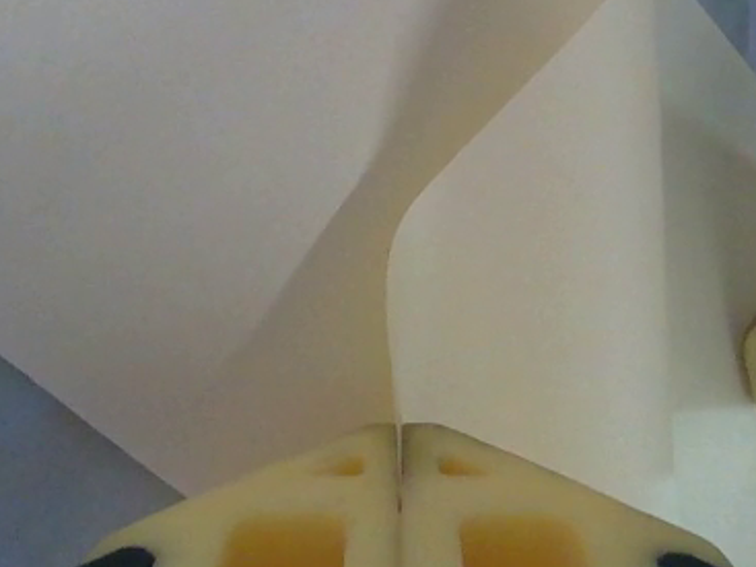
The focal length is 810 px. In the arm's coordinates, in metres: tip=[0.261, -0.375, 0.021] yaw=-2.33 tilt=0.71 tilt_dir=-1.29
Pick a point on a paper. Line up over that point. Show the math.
Paper: pixel (223, 67)
Going straight down, the gripper lands at: (380, 406)
Error right in the picture ≈ -0.021 m
Error up in the picture ≈ 0.041 m
Picture right, in the arm's axes = (cos(yaw), sin(yaw)) = (cos(-2.33), sin(-2.33)) = (-0.688, -0.725)
Picture up, in the arm's axes = (-sin(yaw), cos(yaw)) = (0.725, -0.688)
Move = error right × picture right + error up × picture up = -0.021 × (-0.688, -0.725) + 0.041 × (0.725, -0.688) = (0.044, -0.013) m
Goal = tip + move = (0.261, -0.375) + (0.044, -0.013) = (0.305, -0.388) m
Length of the move = √(0.044² + (-0.013)²) = 0.046 m
Lined up to begin with (within 0.02 m)? 0.046 ≥ 0.02, so no
